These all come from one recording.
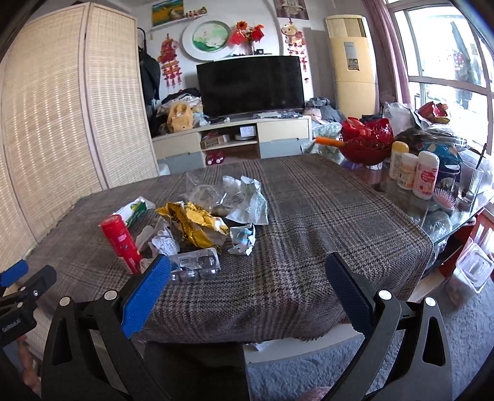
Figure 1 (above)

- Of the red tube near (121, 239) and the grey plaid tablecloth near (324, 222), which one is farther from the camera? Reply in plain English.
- Comparing how far the grey plaid tablecloth near (324, 222) and the red tube near (121, 239) are from the camera, the farther is the grey plaid tablecloth.
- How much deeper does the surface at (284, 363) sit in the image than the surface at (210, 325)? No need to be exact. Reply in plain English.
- The surface at (284, 363) is farther from the camera than the surface at (210, 325) by 18cm.
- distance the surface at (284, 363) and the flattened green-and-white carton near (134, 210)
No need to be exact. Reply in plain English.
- The straight-line distance between the surface at (284, 363) and the flattened green-and-white carton near (134, 210) is 54cm.
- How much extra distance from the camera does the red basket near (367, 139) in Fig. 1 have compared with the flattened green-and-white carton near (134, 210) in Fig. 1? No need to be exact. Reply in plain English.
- Relative to the camera, the red basket near (367, 139) in Fig. 1 is deeper than the flattened green-and-white carton near (134, 210) in Fig. 1 by 8cm.
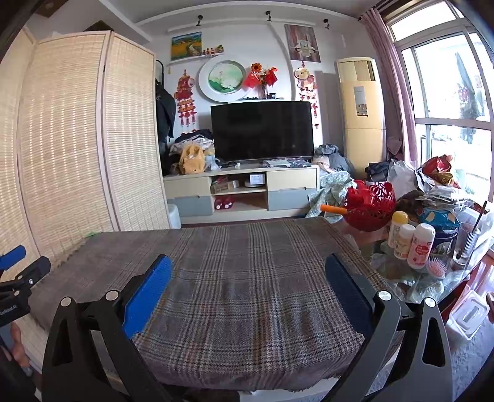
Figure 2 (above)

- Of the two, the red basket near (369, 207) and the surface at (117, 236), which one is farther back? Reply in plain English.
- Given the red basket near (369, 207) and the surface at (117, 236), the farther one from the lens is the surface at (117, 236).
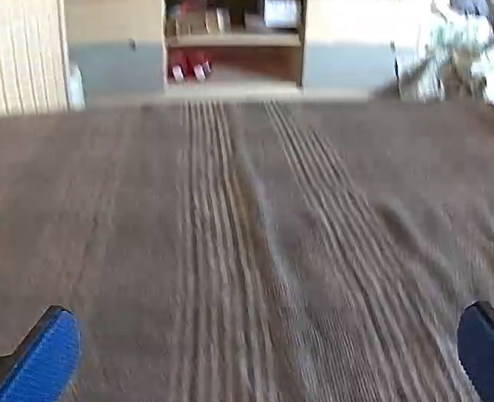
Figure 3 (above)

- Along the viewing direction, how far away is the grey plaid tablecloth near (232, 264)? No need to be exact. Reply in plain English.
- The range from the camera to the grey plaid tablecloth near (232, 264) is 36cm.
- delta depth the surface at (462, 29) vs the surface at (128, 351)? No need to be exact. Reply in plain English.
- The camera's distance to the surface at (462, 29) is greater than its distance to the surface at (128, 351) by 140cm.
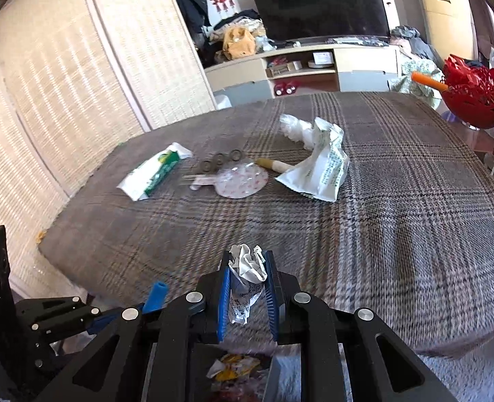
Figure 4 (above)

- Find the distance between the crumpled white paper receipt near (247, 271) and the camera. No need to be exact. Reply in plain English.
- The camera is separated from the crumpled white paper receipt near (247, 271) by 10cm.
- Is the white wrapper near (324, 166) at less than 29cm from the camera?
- yes
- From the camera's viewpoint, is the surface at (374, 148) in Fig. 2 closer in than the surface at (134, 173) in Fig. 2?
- no
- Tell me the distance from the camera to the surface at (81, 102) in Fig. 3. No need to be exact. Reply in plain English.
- Seen from the camera, the surface at (81, 102) in Fig. 3 lies at a depth of 143cm.
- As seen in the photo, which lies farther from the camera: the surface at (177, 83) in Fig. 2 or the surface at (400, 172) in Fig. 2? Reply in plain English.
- Of the surface at (177, 83) in Fig. 2 and the surface at (400, 172) in Fig. 2, the one farther from the camera is the surface at (177, 83) in Fig. 2.
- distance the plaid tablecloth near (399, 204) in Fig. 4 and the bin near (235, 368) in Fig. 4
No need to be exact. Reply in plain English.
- distance from the plaid tablecloth near (399, 204) in Fig. 4 to the bin near (235, 368) in Fig. 4 is roughly 46cm
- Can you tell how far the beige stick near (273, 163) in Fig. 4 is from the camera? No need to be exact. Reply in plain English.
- The camera sees the beige stick near (273, 163) in Fig. 4 at a depth of 26cm.
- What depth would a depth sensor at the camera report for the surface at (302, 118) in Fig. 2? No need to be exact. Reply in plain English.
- The estimated depth of the surface at (302, 118) in Fig. 2 from the camera is 184cm.
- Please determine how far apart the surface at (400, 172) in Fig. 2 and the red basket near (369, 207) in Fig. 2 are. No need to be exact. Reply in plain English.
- The distance of the surface at (400, 172) in Fig. 2 from the red basket near (369, 207) in Fig. 2 is about 31cm.
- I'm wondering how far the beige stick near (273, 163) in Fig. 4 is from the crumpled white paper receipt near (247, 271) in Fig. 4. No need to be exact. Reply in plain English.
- A straight line from the crumpled white paper receipt near (247, 271) in Fig. 4 to the beige stick near (273, 163) in Fig. 4 would be 18cm long.
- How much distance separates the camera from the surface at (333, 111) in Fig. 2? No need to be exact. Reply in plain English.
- The range from the camera to the surface at (333, 111) in Fig. 2 is 190cm.
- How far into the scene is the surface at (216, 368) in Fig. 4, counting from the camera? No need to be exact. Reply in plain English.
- In camera coordinates, the surface at (216, 368) in Fig. 4 has a depth of 37cm.
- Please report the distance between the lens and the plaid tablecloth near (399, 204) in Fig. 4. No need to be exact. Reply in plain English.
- In camera coordinates, the plaid tablecloth near (399, 204) in Fig. 4 has a depth of 17cm.
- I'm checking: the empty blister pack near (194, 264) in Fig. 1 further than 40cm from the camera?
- no
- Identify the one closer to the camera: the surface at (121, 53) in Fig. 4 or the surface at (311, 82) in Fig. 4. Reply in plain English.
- Between the surface at (311, 82) in Fig. 4 and the surface at (121, 53) in Fig. 4, the nearer to the camera turns out to be the surface at (121, 53) in Fig. 4.
